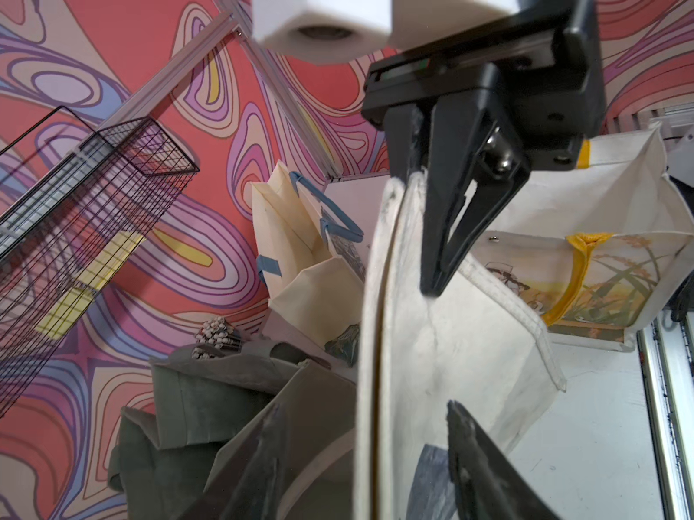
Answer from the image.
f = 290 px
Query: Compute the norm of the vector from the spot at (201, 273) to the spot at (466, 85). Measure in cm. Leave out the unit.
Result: 65.5
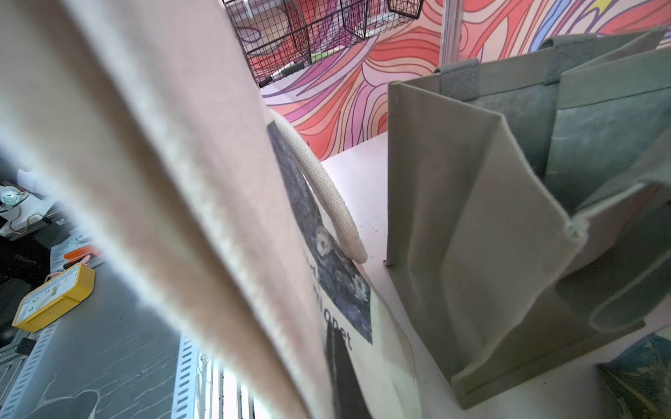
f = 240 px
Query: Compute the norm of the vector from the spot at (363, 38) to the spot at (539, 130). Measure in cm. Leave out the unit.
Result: 36.8
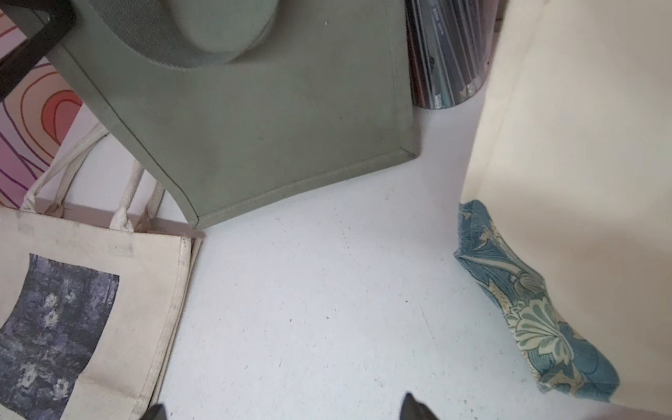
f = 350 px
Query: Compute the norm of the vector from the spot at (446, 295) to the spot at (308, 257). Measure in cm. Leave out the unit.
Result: 12.9
